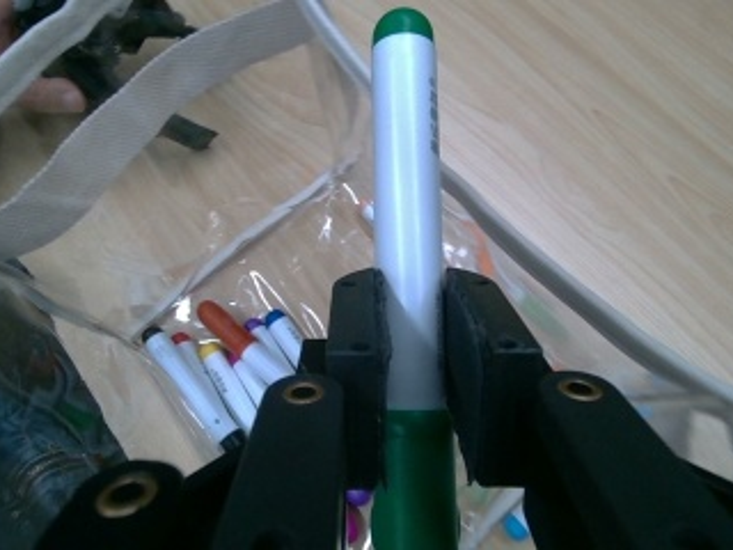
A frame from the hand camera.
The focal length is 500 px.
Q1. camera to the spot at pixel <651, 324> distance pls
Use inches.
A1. 13

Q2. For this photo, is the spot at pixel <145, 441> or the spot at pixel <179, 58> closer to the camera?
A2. spot at pixel <179, 58>

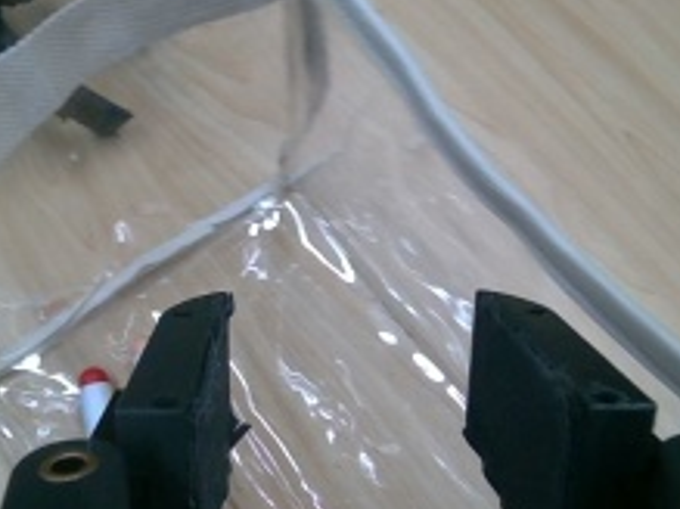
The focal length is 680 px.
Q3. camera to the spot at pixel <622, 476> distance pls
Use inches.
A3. 3

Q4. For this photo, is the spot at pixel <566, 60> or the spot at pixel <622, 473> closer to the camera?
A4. spot at pixel <622, 473>

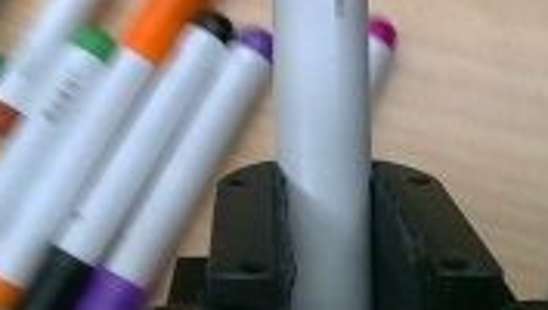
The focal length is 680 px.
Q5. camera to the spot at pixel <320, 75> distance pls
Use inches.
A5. 4

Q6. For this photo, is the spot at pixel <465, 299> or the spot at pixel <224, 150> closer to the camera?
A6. spot at pixel <465, 299>

